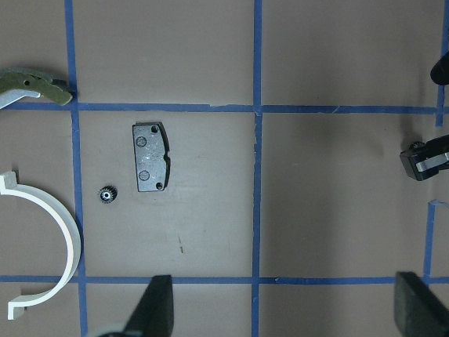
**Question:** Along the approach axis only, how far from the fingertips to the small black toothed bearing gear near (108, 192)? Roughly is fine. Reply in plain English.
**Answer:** Looks like 32cm.

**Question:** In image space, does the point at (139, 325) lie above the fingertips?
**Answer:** No.

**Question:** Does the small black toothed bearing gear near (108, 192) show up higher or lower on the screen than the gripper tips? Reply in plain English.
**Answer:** The small black toothed bearing gear near (108, 192) is higher in the image.

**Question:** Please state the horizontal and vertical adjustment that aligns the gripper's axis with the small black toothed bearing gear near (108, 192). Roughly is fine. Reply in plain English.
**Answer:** It's 21cm to the left and 3cm down in the gripper's frame.

